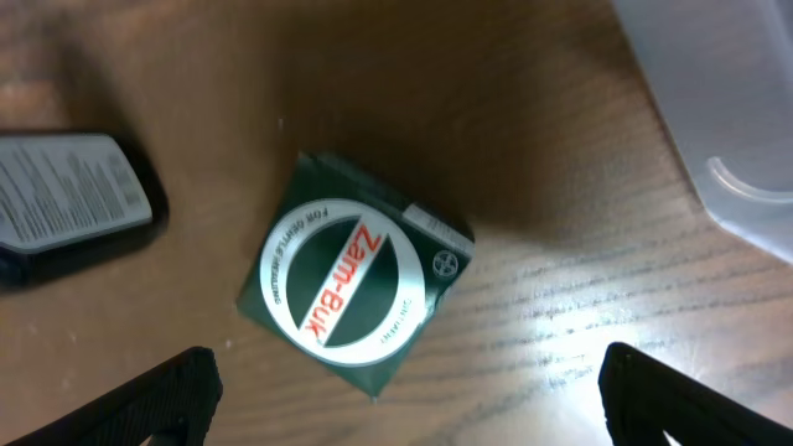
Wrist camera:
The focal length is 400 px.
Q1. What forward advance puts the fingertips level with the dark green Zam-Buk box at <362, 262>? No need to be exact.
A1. approximately 0.04 m

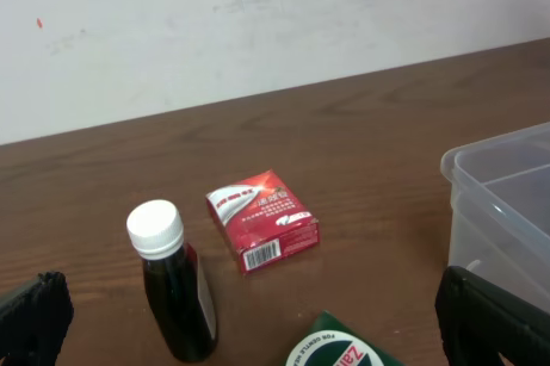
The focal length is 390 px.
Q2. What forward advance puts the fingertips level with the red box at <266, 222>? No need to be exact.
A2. approximately 0.19 m

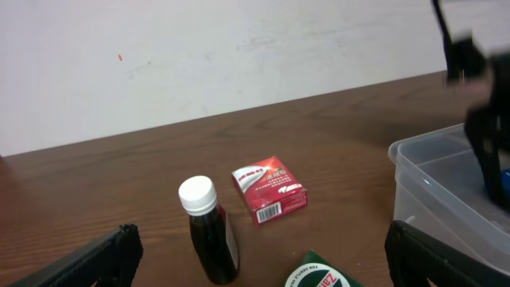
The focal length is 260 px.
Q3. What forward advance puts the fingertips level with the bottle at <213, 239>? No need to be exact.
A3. approximately 0.10 m

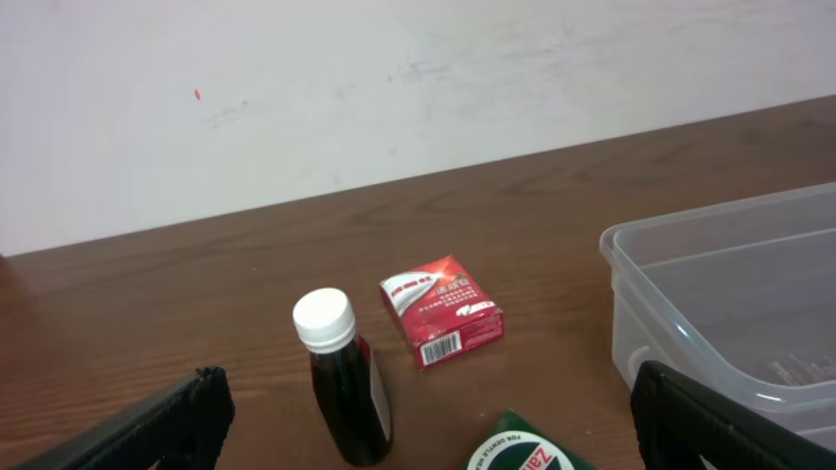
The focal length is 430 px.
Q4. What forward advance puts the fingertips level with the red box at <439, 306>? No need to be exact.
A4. approximately 0.20 m

